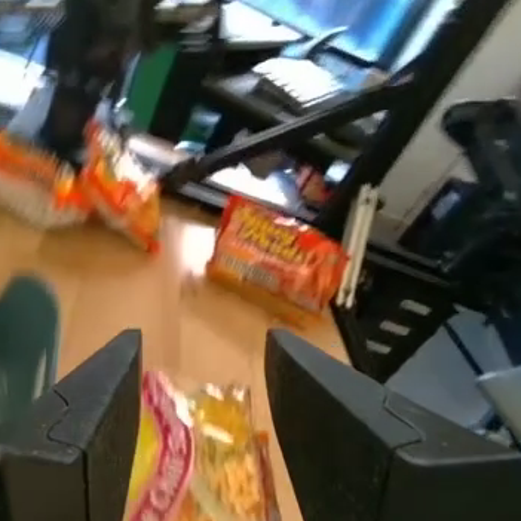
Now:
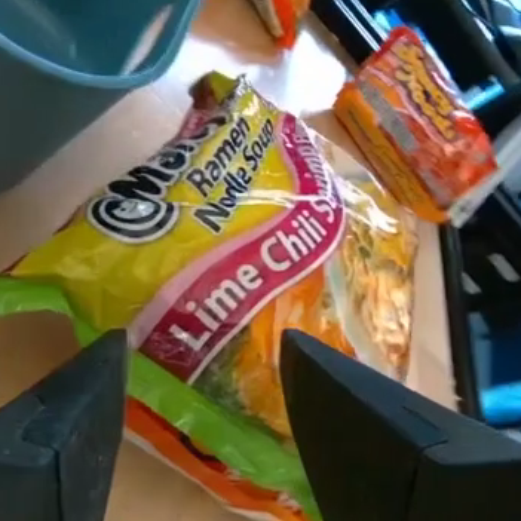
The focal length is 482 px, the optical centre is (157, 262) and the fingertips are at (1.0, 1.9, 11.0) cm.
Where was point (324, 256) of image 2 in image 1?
[187, 480]
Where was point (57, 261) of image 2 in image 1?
out of view
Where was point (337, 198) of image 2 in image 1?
[185, 428]
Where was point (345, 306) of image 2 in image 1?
[210, 503]
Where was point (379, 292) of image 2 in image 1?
[228, 479]
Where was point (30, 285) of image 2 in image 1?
out of view
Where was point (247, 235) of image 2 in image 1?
[140, 494]
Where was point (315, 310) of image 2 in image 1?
[194, 518]
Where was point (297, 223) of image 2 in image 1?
[165, 468]
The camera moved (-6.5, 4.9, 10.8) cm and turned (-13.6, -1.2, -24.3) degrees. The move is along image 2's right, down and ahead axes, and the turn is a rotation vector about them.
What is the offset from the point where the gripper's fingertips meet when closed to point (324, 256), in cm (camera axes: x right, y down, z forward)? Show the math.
In image 1: (187, 480)
Lens distortion: small
Corrected for the turn = (187, 480) rotated by (13.6, 1.2, 24.3) degrees = (132, 352)
Shift in x = 132 − 324 = -192 px
Pixels from centre = 132 − 157 = -25 px
Depth = (focal length × move right − pixels from centre × move ahead) ÷ shift = (482 × (-6.5) − (-25) × 10.8) ÷ (-192) = (-3133 − (-270)) ÷ (-192) = -2863 ÷ (-192) = 14.9 cm
Right of the camera = (x − centre x) × depth ÷ focal length = (324 − 157) × 14.9 ÷ 482 = 5.2 cm
Down from the camera = (y − centre y) × depth ÷ focal length = (256 − 262) × 14.9 ÷ 482 = -0.2 cm
Offset = (right, down, depth) − fingertips = (5.2, -0.2, 14.9) − (1.0, 1.9, 11.0) = (4.2, -2.1, 3.9) cm
Would the fingertips close on that exact spot? no
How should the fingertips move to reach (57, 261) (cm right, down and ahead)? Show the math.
In image 1: out of view, so can't triangulate
Depth ≈ 11.6 cm
Right of the camera = (x − centre x) × depth ÷ focal length = (57 − 157) × 11.6 ÷ 482 = -2.4 cm
Down from the camera = (y − centre y) × depth ÷ focal length = (261 − 262) × 11.6 ÷ 482 = 0.0 cm
Offset = (right, down, depth) − fingertips = (-2.4, 0.0, 11.6) − (1.0, 1.9, 11.0) = (-3.4, -1.9, 0.6) cm
Would the fingertips close on that exact spot? maybe
